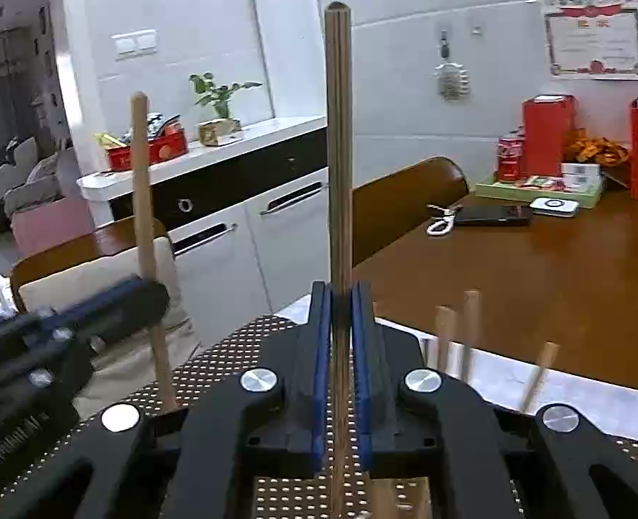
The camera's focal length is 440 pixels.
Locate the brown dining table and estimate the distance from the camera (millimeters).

(x=625, y=285), 547 mm

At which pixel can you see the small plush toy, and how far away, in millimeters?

No small plush toy in view.

